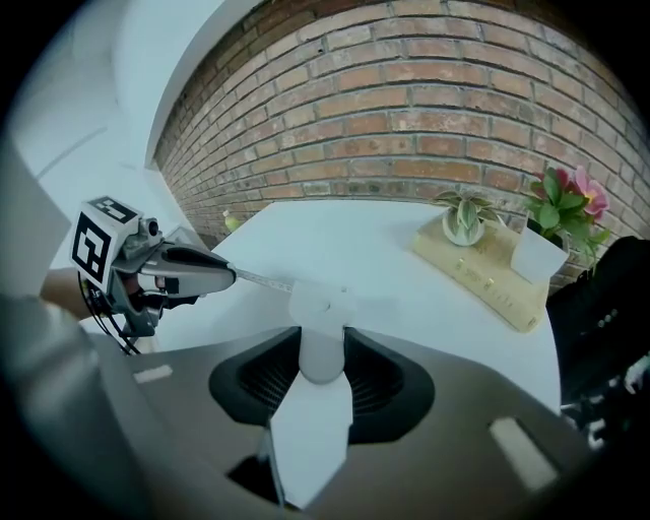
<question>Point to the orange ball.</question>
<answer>no orange ball in view</answer>
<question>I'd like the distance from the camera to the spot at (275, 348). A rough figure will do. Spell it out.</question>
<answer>seven centimetres</answer>
